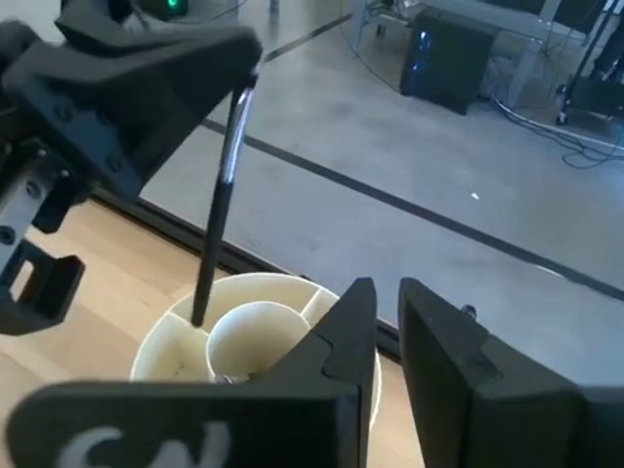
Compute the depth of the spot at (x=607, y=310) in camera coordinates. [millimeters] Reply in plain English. The spot at (x=607, y=310) has a depth from the camera of 1555 mm.
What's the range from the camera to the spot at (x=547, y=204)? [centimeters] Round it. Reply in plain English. The spot at (x=547, y=204) sits 201 cm from the camera.
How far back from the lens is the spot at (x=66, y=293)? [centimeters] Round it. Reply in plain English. The depth of the spot at (x=66, y=293) is 16 cm.
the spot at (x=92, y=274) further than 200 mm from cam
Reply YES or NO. YES.
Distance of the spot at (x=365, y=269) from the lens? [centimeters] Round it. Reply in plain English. The camera is separated from the spot at (x=365, y=269) by 162 cm.
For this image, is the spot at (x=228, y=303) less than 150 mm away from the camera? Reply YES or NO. NO.
